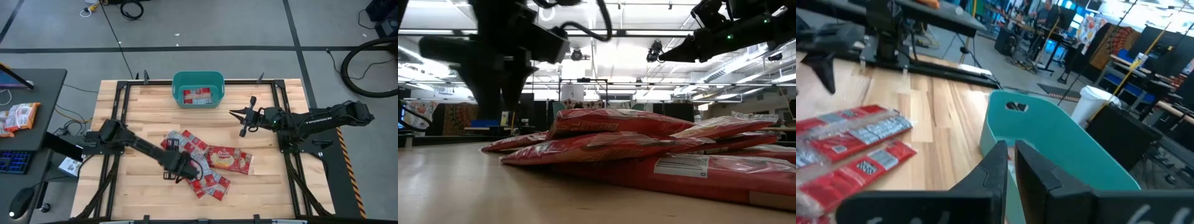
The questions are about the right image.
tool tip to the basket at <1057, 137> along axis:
305 millimeters
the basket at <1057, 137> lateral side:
right
